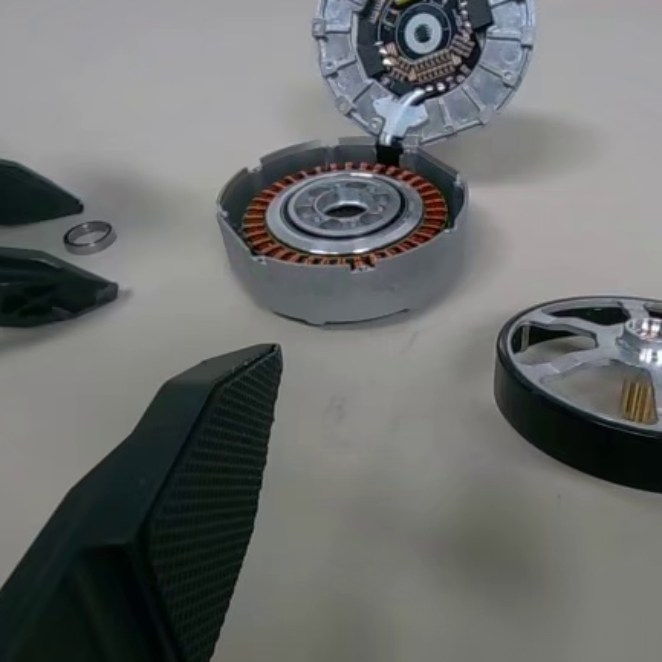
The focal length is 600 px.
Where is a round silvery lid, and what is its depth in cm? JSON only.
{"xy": [424, 22], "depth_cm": 24.8}
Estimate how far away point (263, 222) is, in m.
0.225
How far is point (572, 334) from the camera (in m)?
0.190
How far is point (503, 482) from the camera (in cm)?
16.5
